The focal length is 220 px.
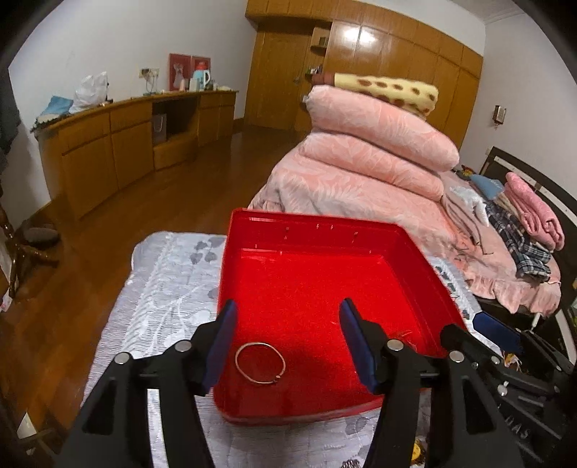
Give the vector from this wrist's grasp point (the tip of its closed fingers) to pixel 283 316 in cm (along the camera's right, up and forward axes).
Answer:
(-0.6, -4.5, 10.6)

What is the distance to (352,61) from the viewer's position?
210.3cm

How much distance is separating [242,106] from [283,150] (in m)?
1.682

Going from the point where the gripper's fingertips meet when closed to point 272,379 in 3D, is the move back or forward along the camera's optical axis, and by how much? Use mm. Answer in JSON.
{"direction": "forward", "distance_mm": 47}

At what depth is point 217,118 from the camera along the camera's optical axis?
1995 mm

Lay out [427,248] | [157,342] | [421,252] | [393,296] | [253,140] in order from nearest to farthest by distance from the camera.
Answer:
[157,342]
[421,252]
[393,296]
[427,248]
[253,140]

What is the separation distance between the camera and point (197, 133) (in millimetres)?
1767

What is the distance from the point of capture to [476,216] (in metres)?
0.790

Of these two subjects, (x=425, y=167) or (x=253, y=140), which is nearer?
(x=425, y=167)

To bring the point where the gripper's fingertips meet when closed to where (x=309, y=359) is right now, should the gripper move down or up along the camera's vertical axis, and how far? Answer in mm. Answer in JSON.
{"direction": "down", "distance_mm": 79}

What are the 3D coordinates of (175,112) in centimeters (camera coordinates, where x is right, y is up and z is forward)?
(-104.6, 123.4, 158.6)

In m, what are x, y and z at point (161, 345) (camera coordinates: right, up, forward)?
(-0.125, -0.099, 0.176)

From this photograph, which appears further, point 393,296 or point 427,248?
point 427,248

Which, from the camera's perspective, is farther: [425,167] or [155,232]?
[155,232]

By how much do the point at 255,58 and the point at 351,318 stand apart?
13.482 ft

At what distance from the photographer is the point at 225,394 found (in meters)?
0.155

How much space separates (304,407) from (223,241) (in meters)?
0.240

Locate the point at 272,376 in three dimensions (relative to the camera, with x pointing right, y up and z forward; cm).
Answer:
(-1.5, -12.2, 18.0)

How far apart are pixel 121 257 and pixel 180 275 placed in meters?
0.865

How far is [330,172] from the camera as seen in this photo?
2.495ft

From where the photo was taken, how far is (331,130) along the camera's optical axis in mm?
756

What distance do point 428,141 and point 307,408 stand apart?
0.881 metres

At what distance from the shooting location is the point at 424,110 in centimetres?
65.7

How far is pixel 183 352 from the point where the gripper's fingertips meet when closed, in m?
0.075

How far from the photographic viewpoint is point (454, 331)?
0.341 ft

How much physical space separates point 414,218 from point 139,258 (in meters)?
0.753

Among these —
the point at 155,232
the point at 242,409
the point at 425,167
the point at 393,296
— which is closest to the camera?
the point at 242,409
